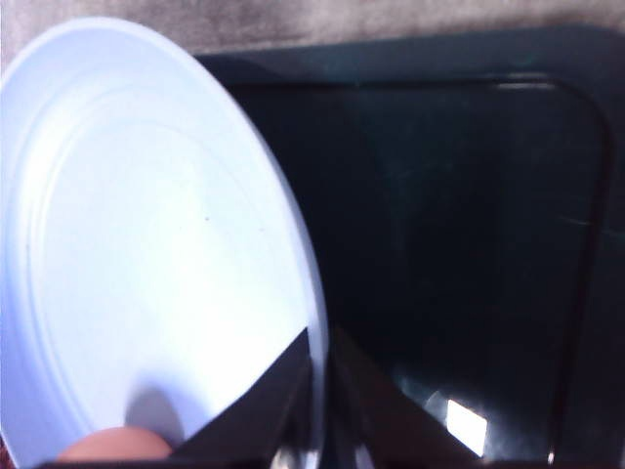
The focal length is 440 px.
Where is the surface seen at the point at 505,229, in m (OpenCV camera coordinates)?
(0.041, -0.001, 0.099)

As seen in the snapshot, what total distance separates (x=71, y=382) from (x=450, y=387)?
18.0 centimetres

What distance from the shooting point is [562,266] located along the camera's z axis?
0.307ft

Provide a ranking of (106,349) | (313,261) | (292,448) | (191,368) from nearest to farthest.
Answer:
(292,448), (313,261), (191,368), (106,349)

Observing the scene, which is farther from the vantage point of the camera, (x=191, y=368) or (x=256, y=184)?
(x=191, y=368)

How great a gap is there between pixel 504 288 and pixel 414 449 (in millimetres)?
48

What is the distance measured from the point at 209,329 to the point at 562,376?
10.7 centimetres

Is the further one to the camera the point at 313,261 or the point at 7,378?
the point at 7,378

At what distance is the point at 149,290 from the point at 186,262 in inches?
1.02

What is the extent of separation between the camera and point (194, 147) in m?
0.143

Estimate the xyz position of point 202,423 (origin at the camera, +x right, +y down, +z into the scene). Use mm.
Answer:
(-42, 68, 159)

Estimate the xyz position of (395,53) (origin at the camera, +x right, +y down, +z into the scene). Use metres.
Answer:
(0.018, -0.043, 0.105)

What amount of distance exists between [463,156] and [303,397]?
2.51 inches

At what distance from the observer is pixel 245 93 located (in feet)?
0.442

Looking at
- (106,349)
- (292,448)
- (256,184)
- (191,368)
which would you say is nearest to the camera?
(292,448)

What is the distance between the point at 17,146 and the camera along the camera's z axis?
0.603ft

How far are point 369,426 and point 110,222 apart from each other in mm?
143

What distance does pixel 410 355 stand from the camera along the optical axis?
116 mm

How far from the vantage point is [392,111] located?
11.0 cm

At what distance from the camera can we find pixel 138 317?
176 millimetres

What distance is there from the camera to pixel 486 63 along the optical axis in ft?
0.308

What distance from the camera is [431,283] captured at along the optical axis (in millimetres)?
110

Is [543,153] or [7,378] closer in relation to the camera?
[543,153]
